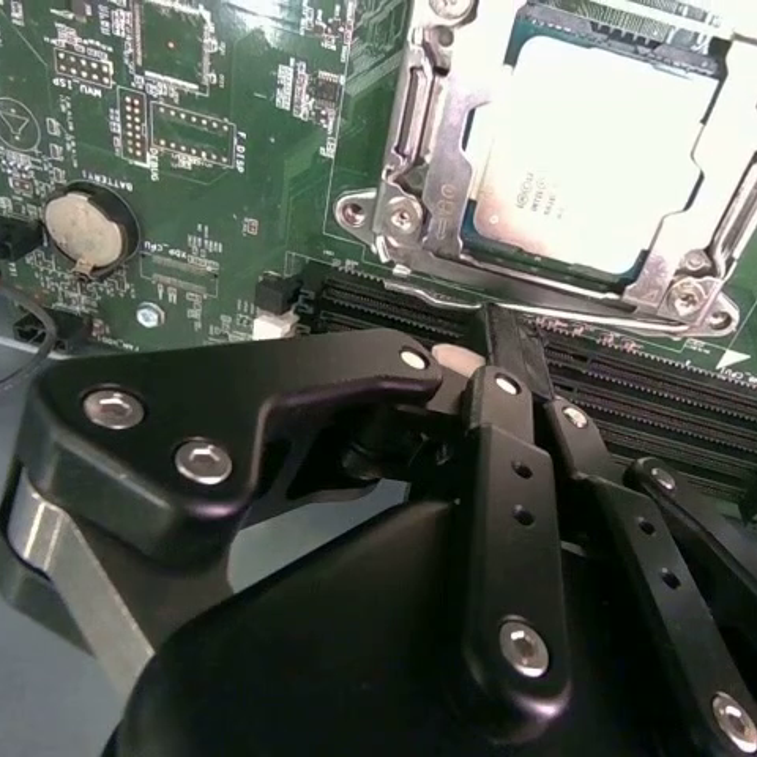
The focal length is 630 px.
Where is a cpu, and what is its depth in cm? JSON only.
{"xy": [609, 150], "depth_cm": 13.1}
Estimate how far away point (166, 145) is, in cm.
15.0
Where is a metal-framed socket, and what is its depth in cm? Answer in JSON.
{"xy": [428, 190], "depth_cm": 14.1}
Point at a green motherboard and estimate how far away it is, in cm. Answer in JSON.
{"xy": [193, 190], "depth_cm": 15.5}
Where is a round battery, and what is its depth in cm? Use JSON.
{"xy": [81, 227], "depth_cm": 15.8}
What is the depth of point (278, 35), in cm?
13.3
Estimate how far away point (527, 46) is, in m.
0.122
